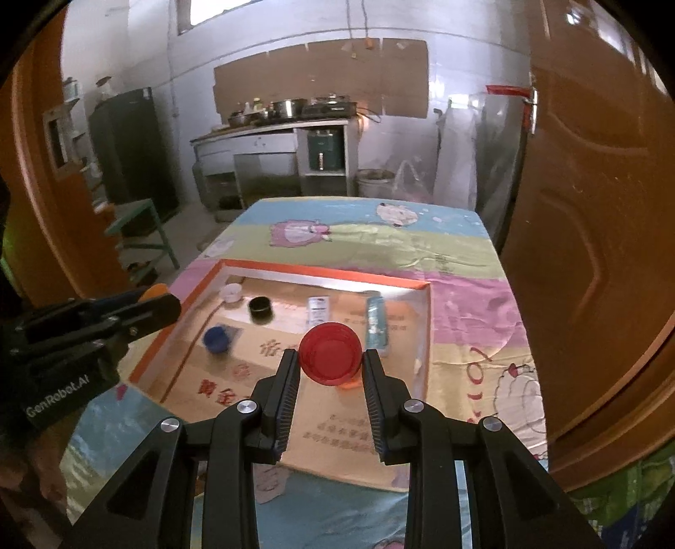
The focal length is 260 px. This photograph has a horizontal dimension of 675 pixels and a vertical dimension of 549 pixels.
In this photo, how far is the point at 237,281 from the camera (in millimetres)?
368

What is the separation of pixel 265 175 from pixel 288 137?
0.57 meters

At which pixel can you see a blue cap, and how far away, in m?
[216, 338], 0.268 m

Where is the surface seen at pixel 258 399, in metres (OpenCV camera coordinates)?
(-0.026, 0.038, 0.082)

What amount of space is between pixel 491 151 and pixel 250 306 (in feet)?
5.24

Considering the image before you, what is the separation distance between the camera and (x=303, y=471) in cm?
17.7

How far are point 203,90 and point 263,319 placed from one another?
101.60 inches

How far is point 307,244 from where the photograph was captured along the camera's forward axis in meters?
0.44

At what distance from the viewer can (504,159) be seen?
1059mm

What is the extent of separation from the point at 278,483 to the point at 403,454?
0.17 m

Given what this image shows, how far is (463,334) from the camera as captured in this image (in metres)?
0.27

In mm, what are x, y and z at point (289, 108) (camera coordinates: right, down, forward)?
(-286, -1183, 1392)

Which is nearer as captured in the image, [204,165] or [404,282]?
[404,282]

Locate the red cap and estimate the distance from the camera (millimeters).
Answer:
(330,354), 117 millimeters

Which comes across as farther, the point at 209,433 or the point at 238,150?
the point at 238,150

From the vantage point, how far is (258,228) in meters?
0.50

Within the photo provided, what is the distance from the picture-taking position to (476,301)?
0.31 m

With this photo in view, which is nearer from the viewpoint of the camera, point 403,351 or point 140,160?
point 403,351

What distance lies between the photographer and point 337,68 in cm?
142.6
